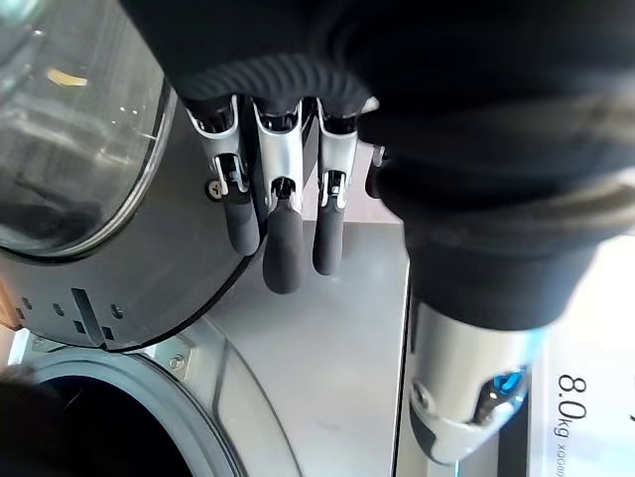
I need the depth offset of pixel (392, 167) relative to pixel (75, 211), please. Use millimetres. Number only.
-119
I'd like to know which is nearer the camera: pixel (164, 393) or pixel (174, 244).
pixel (174, 244)
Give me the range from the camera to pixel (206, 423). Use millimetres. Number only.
223
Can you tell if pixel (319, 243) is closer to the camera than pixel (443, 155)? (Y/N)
N
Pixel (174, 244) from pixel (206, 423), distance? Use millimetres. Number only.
140
